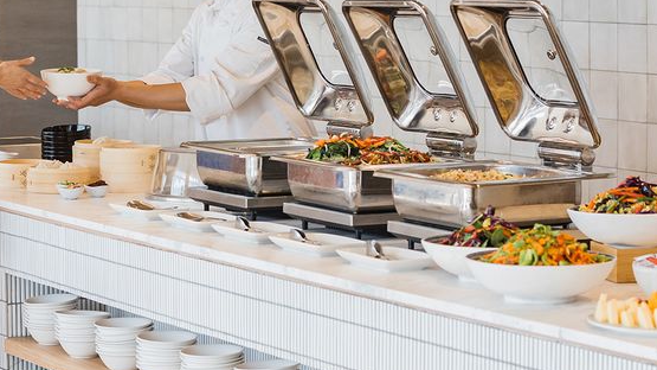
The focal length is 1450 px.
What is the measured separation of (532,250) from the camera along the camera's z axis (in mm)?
2709

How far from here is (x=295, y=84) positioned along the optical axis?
13.8ft

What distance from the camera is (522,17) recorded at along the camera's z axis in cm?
333

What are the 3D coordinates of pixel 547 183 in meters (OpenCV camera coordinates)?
(0.48, 0.00, 3.25)

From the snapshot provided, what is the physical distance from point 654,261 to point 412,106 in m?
1.23

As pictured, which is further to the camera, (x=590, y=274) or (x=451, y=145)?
(x=451, y=145)

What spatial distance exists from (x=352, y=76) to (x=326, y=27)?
18 cm

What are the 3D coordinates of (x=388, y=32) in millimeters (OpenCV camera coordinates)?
(154, -389, 3734)

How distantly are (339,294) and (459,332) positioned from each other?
368 mm

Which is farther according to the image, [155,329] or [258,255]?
[155,329]

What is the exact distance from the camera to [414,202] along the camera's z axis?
10.7ft

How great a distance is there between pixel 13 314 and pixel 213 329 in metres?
1.00

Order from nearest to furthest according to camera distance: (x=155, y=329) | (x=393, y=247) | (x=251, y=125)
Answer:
(x=393, y=247), (x=155, y=329), (x=251, y=125)

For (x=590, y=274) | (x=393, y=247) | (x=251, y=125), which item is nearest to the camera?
(x=590, y=274)

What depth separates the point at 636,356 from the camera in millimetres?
2431

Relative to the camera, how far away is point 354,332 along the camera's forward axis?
299cm

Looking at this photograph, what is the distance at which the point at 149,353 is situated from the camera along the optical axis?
3.60 metres

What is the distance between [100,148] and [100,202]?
15.5 inches

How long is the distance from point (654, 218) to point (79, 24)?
5.67 m

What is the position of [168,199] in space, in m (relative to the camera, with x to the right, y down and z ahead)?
(-0.44, 0.04, 4.02)

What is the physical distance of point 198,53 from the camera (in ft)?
16.3

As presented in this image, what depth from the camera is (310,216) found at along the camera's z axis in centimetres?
355

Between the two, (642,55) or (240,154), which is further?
(642,55)
